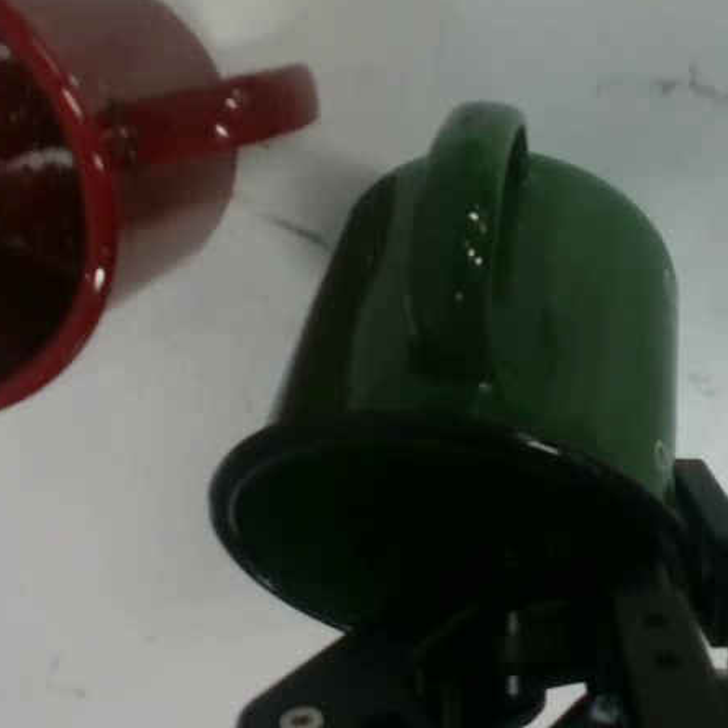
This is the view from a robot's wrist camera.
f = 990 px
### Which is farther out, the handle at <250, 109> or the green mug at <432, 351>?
The handle is further.

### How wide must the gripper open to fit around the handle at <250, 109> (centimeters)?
Roughly 1.3 cm.

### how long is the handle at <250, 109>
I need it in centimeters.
Best guess, 4.8 cm.

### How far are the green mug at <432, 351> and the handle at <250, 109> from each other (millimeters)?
104 mm

